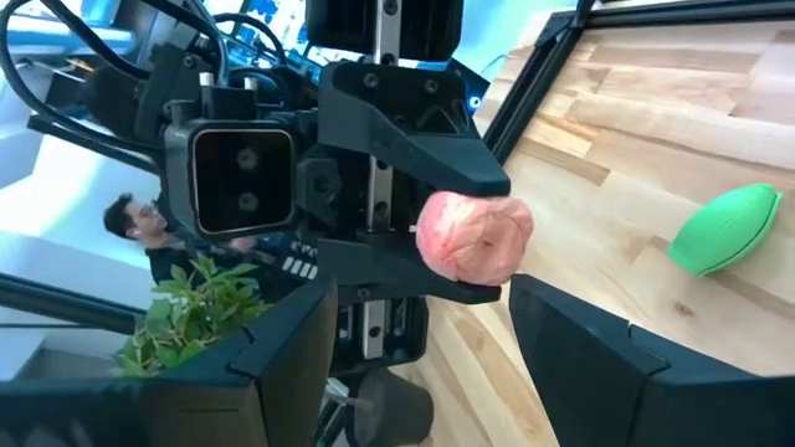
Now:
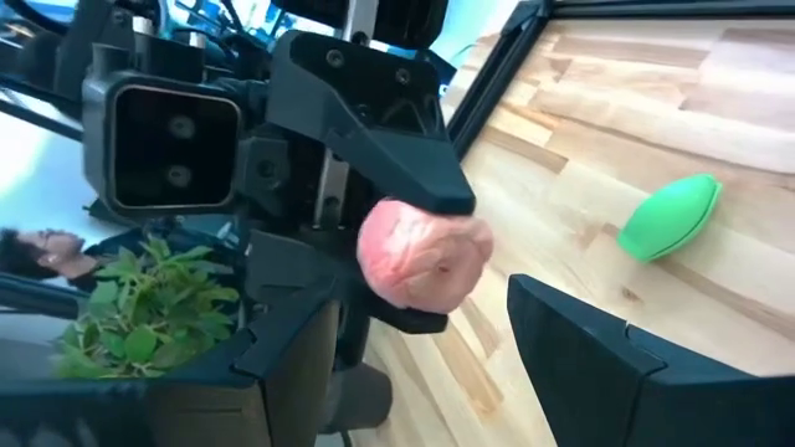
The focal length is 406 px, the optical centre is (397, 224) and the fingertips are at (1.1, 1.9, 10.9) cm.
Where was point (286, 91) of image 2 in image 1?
[332, 114]
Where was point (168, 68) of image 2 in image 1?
[230, 112]
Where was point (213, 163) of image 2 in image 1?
[274, 186]
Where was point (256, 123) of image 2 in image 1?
[308, 146]
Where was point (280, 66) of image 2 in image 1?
[325, 94]
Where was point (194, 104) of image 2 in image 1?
[254, 138]
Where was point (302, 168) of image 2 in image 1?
[351, 181]
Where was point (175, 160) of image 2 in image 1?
[244, 188]
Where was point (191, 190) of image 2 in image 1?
[259, 213]
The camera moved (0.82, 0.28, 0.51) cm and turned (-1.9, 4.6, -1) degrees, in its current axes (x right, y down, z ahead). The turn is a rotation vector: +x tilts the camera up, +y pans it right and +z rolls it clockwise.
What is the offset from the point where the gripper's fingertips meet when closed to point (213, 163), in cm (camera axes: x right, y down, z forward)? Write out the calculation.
Same point in image 1: (274, 186)
Lens distortion: small
Without the rotation = (274, 186) rotated by (1.9, -4.6, 1) degrees = (238, 169)
Shift in x = 238 - 213 = 25 px
Pixels from centre = 238 - 397 = -159 px
Depth = (focal length * move right - pixels from centre * move ahead) / shift = (406 * 0.82 - (-159) * 0.51) / 25 = (332.92 - (-81.09)) / 25 = 414.01 / 25 = 16.6 cm
Right of the camera = (x - centre x) * depth / focal length = (213 - 397) * 16.6 / 406 = -7.5 cm
Down from the camera = (y - centre y) * depth / focal length = (163 - 224) * 16.6 / 406 = -2.5 cm
From the fingertips = (right, down, depth) - fingertips = (-7.5, -2.5, 16.6) - (1.1, 1.9, 10.9) = (-8.6, -4.4, 5.7) cm
Between the fingers? no
